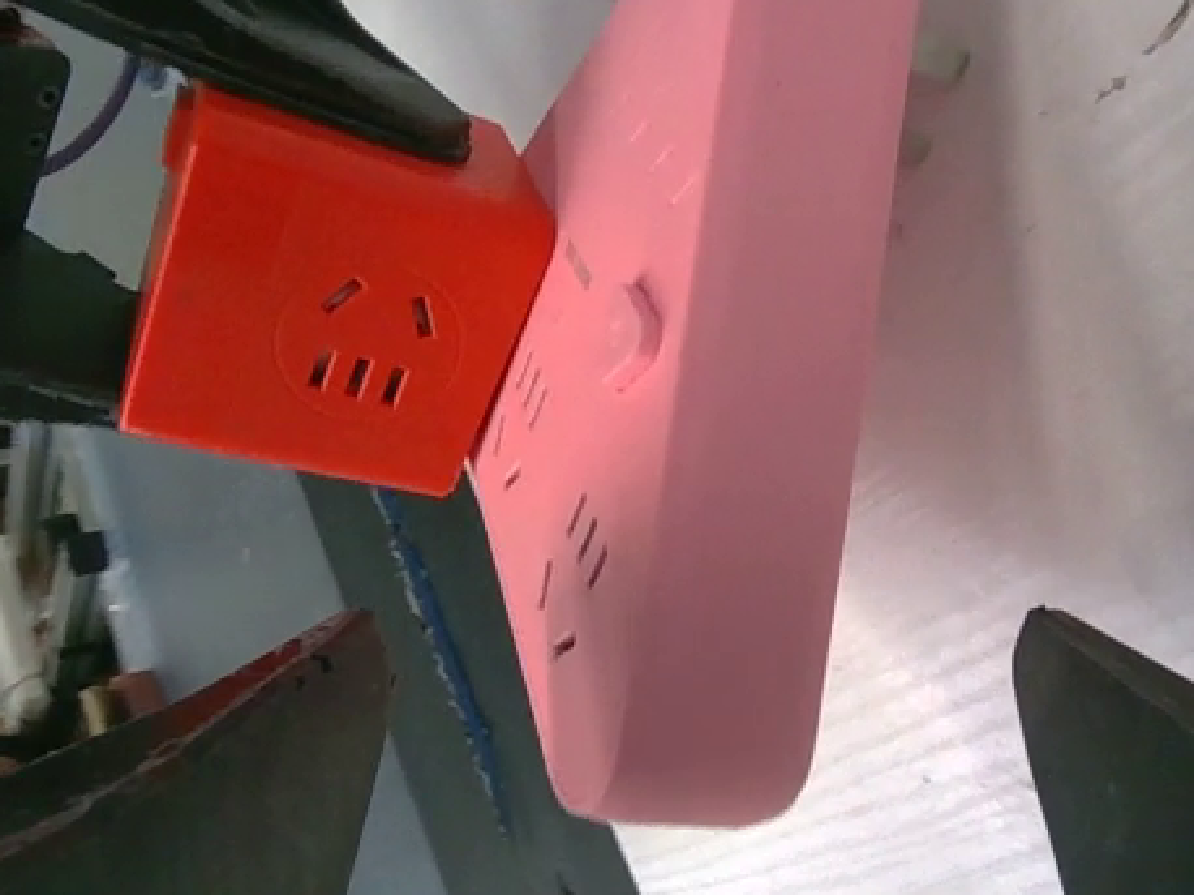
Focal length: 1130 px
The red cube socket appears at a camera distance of eighteen centimetres.
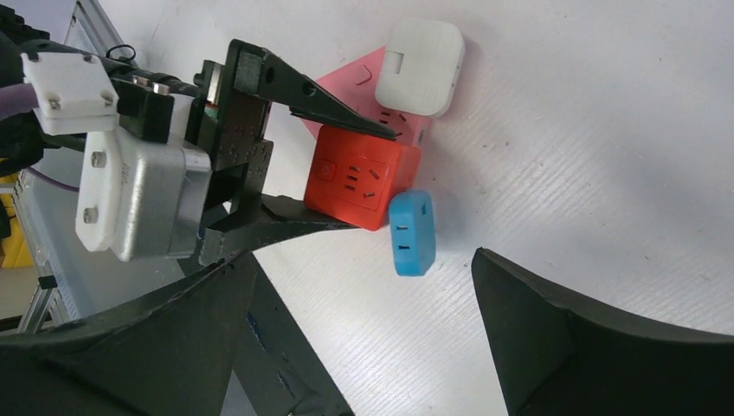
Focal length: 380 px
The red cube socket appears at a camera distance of twenty-four centimetres.
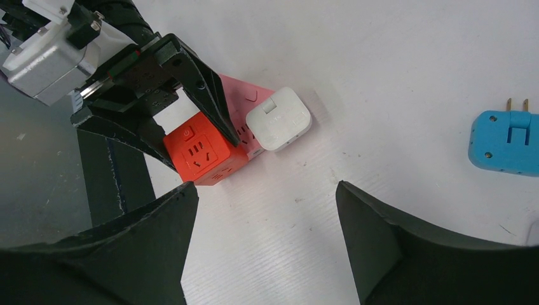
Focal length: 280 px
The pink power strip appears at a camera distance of thirty-four centimetres.
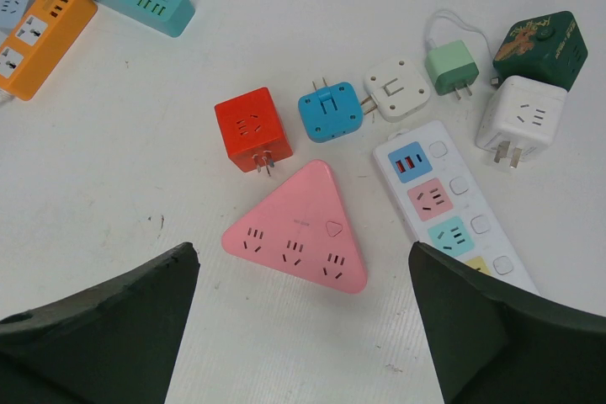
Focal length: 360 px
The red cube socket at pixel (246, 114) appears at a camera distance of thirty-six centimetres.
